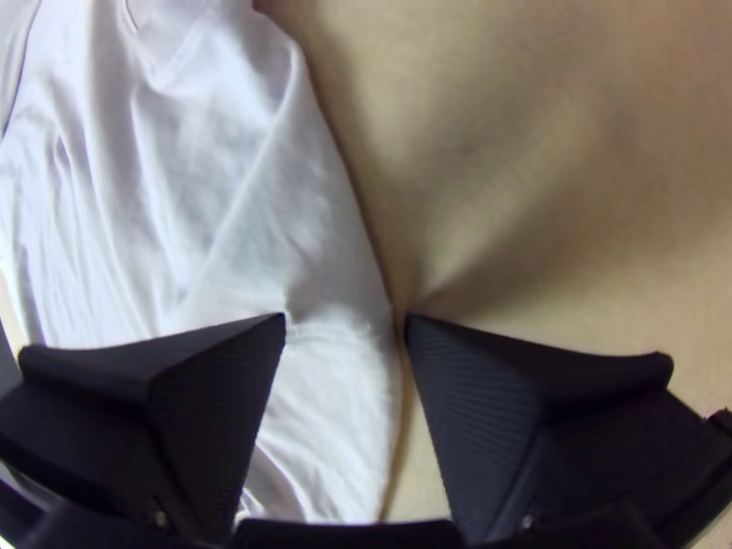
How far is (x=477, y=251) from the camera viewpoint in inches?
4.08

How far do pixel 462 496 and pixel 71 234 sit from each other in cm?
27.4

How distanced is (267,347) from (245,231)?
0.041 m

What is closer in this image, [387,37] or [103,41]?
[387,37]

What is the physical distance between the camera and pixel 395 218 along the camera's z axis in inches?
4.29

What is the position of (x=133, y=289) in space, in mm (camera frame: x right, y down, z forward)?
(-112, 10, 142)

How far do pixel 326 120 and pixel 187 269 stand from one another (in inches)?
3.17

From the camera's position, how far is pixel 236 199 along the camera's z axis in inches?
4.36

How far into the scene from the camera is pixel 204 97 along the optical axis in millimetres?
107

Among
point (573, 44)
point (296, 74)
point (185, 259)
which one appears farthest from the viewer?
point (185, 259)

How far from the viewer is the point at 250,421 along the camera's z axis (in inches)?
3.38

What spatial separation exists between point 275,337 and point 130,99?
0.129 m

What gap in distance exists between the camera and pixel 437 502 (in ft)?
0.454

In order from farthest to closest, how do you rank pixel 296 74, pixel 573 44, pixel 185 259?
pixel 185 259 > pixel 296 74 > pixel 573 44

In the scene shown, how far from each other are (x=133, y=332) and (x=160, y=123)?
132 mm

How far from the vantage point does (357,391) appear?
0.119 metres

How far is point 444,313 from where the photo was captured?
11.3 cm

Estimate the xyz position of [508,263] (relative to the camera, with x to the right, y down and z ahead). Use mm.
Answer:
(44, -2, 102)

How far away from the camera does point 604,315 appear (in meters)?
0.095

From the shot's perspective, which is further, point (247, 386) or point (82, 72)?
point (82, 72)

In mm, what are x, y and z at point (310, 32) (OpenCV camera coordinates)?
(-18, -83, 99)

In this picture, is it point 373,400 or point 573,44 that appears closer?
point 573,44

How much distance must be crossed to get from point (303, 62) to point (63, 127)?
0.198 meters
